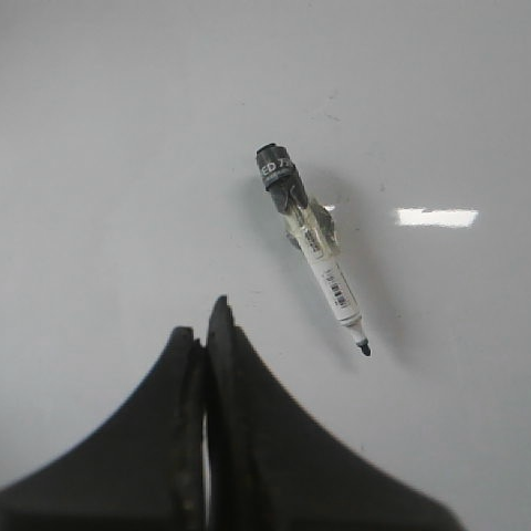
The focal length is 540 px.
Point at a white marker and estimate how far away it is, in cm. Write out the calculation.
Location: (315, 249)
Endpoints: (263, 146), (361, 315)
Apparent size = sqrt((361 - 263)^2 + (315 - 146)^2) = 195 px
Physical size: about 11.7 cm
Depth = focal length * physical size / apparent size = 540 * 11.7 / 195 = 32.4 cm
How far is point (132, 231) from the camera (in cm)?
35.6
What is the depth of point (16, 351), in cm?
35.7
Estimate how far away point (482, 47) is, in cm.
34.7
